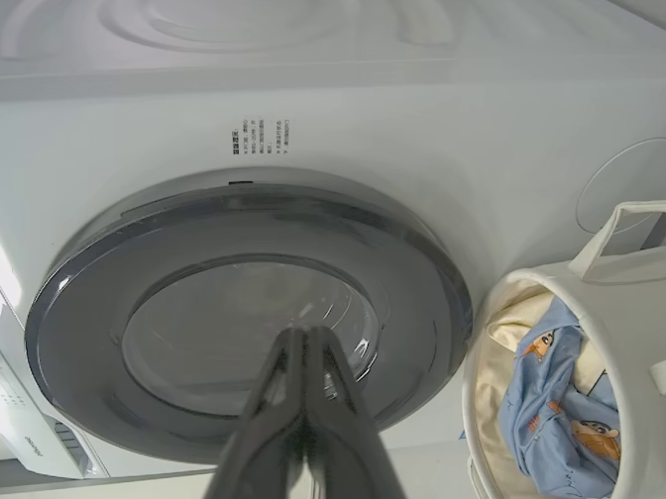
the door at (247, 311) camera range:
0.58 m.
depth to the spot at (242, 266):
0.51 m.
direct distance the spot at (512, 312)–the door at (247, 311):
0.31 m.
